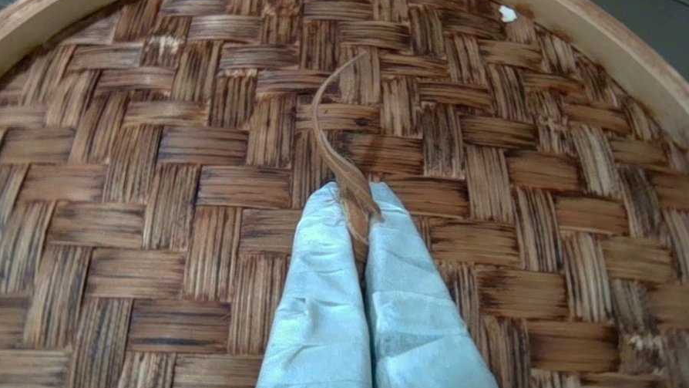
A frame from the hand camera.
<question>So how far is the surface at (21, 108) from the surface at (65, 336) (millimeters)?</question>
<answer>81 mm</answer>
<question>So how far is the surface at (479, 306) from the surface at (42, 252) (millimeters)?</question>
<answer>134 mm</answer>
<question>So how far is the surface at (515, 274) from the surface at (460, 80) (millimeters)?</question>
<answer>75 mm</answer>
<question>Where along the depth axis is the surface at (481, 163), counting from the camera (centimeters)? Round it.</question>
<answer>17 cm</answer>
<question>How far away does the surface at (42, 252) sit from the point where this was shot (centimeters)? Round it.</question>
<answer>15 cm</answer>
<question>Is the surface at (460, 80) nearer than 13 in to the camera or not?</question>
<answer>yes</answer>
